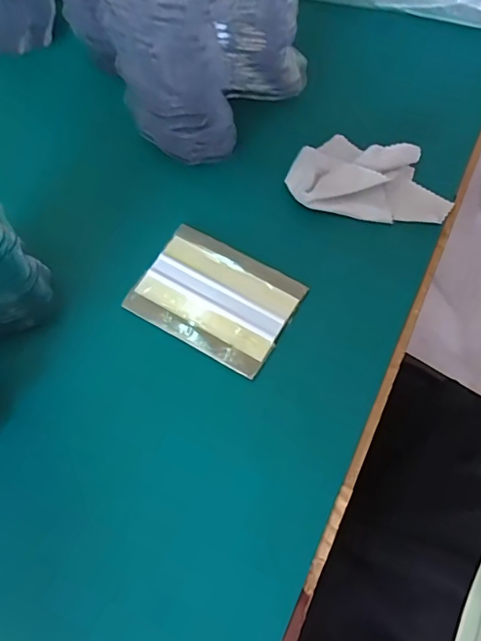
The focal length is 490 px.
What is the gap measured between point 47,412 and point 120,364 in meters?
0.060

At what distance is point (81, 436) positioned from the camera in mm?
325

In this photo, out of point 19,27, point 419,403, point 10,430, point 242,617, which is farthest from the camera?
point 419,403

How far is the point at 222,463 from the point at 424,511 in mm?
156

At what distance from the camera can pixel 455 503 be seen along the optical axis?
35.0 cm

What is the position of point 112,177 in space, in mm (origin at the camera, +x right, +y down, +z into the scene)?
(-128, -143, 490)

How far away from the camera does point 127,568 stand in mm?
285

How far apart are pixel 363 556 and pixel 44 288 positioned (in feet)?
0.988

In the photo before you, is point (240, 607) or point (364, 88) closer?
point (240, 607)

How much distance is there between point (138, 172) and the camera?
1.600ft

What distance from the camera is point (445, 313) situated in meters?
0.955

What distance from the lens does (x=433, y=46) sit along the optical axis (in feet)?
1.477

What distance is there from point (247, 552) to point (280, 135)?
1.395 ft

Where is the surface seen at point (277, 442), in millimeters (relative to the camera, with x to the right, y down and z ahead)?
(27, 88, 350)

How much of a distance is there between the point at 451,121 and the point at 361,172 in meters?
0.220

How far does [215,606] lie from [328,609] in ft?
0.433

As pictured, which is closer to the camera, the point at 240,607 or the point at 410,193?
the point at 240,607

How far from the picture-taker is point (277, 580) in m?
0.297

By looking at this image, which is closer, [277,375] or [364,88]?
[277,375]

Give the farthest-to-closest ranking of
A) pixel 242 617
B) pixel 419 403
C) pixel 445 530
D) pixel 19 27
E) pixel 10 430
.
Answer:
pixel 419 403
pixel 19 27
pixel 445 530
pixel 10 430
pixel 242 617

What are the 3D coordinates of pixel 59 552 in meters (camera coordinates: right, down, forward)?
(-0.105, 0.135, 0.279)

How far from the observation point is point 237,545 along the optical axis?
31.0 centimetres

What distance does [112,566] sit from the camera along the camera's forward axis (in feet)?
0.930
